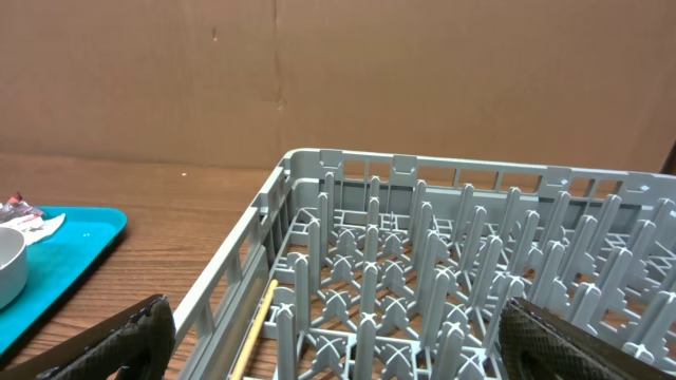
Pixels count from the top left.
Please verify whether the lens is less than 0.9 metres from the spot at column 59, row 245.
Yes
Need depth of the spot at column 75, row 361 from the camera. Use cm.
6 centimetres
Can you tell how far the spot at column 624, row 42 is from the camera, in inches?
20 inches
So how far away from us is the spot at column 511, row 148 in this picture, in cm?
58 centimetres
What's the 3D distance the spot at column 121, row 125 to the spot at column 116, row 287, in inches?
15 inches
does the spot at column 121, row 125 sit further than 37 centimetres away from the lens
Yes
